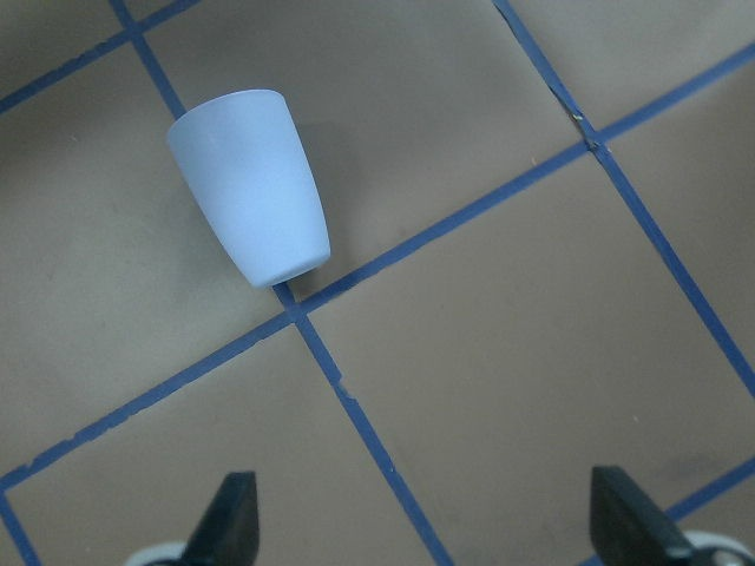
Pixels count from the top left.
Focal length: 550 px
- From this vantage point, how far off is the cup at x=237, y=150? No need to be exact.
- 32 centimetres
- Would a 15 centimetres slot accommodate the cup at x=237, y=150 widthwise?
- yes
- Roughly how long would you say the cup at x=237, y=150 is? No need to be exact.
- 11 centimetres
